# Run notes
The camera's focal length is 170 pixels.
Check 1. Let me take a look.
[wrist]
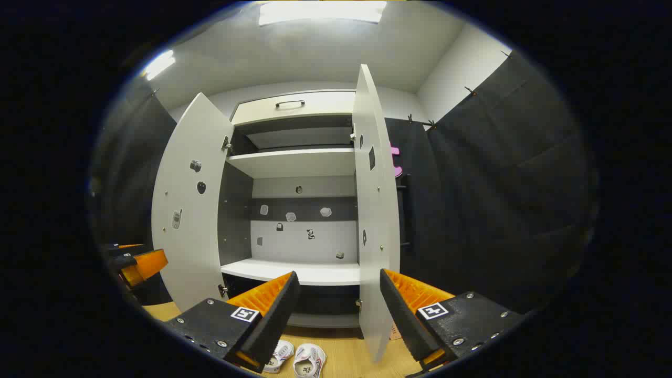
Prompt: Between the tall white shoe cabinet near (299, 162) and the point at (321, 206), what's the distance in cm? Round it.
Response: They're about 27cm apart.

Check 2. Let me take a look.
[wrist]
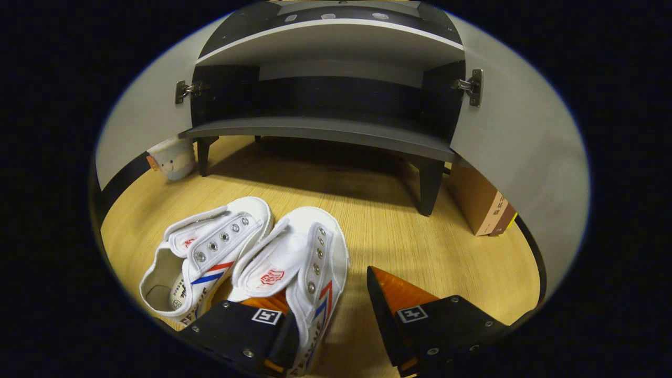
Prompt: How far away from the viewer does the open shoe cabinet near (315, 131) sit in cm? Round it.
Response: It's roughly 20cm from the lens.

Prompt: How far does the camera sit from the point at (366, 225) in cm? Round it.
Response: Depth: 24cm.

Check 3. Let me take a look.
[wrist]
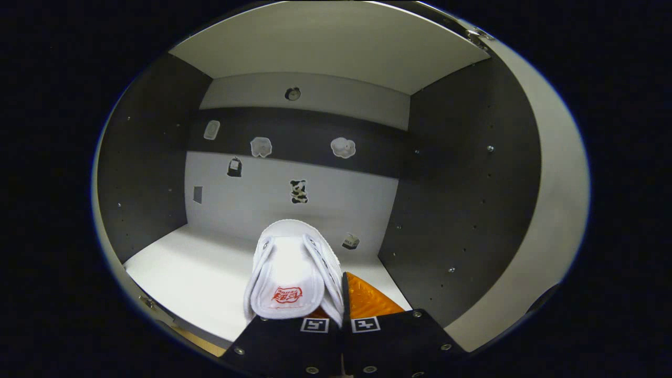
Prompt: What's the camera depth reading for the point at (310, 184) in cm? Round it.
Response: Approximately 34cm.

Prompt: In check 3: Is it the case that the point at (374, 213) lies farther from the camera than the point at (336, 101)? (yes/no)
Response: Yes.

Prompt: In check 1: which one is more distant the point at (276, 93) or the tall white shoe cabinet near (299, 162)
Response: The point at (276, 93) is more distant.

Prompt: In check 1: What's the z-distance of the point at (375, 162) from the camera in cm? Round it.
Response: Its depth is about 27cm.

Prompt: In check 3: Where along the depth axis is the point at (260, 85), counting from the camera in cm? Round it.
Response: Roughly 26cm from the viewpoint.

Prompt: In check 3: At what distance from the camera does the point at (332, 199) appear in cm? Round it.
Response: It's 35cm away.

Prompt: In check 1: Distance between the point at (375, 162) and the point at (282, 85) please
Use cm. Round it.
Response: About 226cm apart.

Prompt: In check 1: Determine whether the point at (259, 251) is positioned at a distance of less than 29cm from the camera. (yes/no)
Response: No.

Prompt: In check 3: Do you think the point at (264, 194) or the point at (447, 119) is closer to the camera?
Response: The point at (447, 119) is closer to the camera.

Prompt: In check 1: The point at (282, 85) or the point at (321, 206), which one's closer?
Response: The nearer one is the point at (321, 206).

